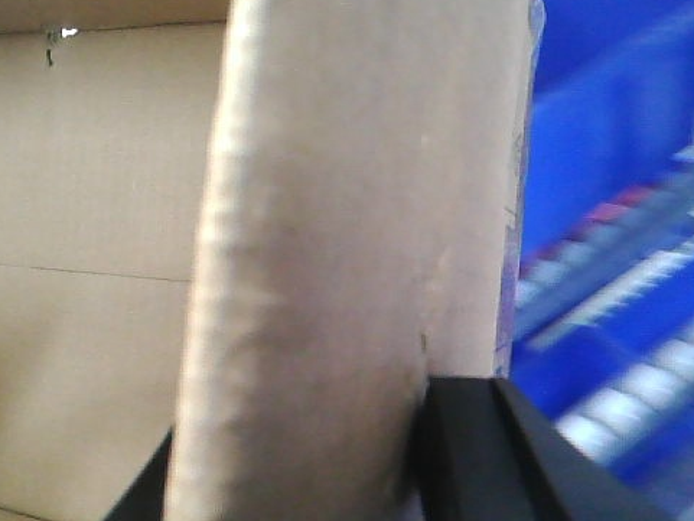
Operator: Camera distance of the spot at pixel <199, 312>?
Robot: 70 mm.
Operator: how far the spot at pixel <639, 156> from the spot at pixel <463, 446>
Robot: 660 mm.
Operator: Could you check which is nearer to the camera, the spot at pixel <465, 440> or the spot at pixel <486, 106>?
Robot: The spot at pixel <465, 440>.
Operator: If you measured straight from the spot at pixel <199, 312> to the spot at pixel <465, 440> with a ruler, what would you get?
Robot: 42 mm.
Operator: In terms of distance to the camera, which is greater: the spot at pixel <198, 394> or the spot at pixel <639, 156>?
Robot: The spot at pixel <639, 156>.
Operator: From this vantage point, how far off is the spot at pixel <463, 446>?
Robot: 92 mm.
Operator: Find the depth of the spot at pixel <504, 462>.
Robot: 90 mm.
